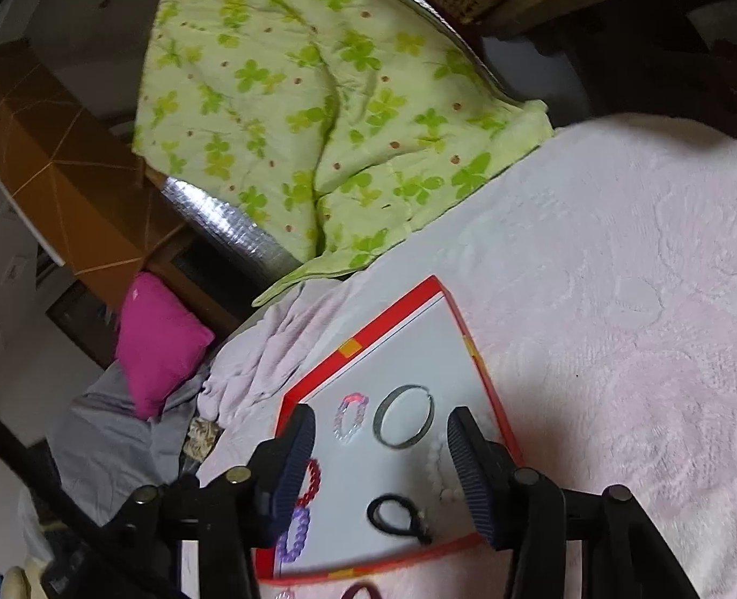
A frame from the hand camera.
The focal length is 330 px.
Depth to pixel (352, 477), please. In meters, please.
0.269
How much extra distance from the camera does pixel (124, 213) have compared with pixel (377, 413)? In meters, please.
0.571
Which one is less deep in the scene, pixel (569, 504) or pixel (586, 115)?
pixel (569, 504)
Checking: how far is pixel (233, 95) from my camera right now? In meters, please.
0.713
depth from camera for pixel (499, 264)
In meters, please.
0.339
